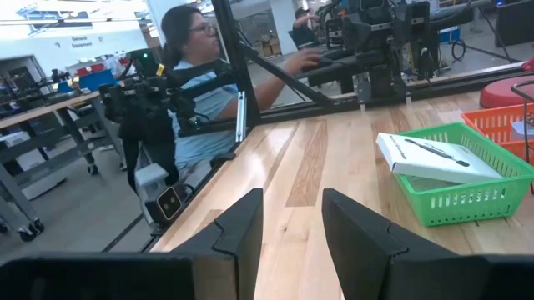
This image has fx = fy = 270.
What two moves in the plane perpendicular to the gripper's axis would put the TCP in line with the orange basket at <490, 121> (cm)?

right 31.7 cm and down 4.1 cm

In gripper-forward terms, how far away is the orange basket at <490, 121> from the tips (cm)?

29.1 cm

